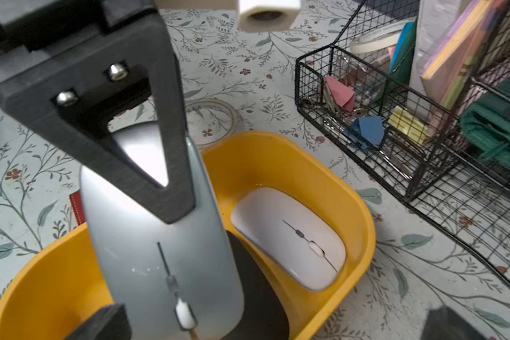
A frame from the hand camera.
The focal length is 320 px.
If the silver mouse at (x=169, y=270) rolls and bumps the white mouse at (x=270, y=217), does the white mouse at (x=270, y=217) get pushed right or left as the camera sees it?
right
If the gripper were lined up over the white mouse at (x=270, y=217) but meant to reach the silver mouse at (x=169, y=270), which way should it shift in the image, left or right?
left
